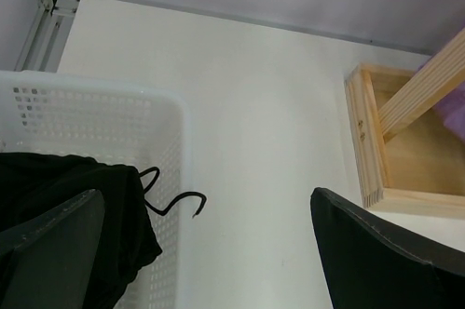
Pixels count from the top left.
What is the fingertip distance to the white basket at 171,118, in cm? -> Roughly 30.4 cm.
